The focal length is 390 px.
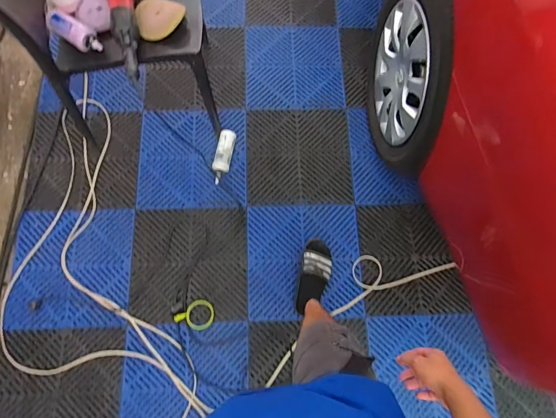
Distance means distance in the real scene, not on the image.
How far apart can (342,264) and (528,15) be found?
0.87m

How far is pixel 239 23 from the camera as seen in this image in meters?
1.61

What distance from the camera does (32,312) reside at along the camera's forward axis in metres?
1.26

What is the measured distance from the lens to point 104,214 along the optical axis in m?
1.38

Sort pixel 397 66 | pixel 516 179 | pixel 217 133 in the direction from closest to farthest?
pixel 516 179
pixel 397 66
pixel 217 133

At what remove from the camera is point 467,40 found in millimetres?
800

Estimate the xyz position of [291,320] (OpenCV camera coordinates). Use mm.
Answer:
(43, 367, 1283)

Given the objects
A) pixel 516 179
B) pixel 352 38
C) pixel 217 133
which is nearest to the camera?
pixel 516 179

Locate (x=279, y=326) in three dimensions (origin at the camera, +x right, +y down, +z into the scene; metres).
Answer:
(0.005, 0.387, 1.280)

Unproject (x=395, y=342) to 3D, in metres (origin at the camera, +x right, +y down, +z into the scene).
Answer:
(0.390, 0.442, 1.288)

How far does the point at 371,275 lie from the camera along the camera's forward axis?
1.33 m

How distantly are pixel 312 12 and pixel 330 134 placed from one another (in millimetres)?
572

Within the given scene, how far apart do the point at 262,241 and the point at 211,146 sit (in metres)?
0.41

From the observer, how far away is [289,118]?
4.951 ft

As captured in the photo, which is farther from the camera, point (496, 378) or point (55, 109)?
point (55, 109)

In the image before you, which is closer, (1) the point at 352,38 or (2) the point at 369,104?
(2) the point at 369,104

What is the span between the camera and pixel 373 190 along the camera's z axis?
142.8 centimetres

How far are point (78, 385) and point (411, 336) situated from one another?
107.4 centimetres

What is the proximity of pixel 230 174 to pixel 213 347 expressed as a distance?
59.8 cm

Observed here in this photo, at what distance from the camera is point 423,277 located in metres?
1.34

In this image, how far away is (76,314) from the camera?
127.2 cm

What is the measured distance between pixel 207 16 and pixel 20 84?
2.612 feet
